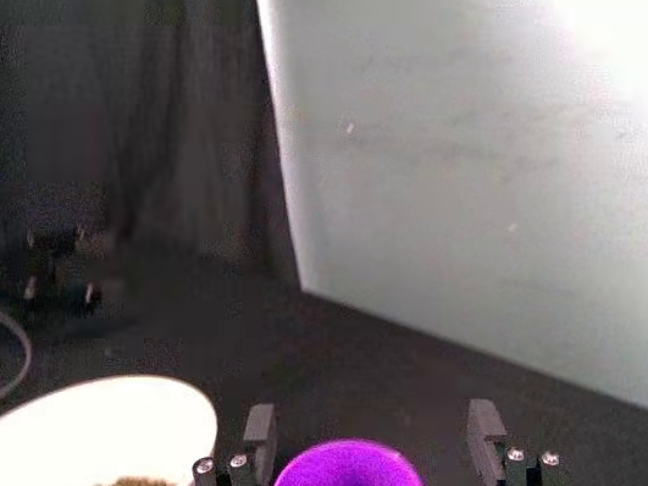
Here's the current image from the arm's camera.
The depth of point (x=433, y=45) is 72.4 cm.
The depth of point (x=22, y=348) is 51.3 cm.
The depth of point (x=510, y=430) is 34.9 cm.
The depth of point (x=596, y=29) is 56.9 cm.
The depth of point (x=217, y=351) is 49.1 cm.
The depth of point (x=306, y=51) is 91.0 cm.
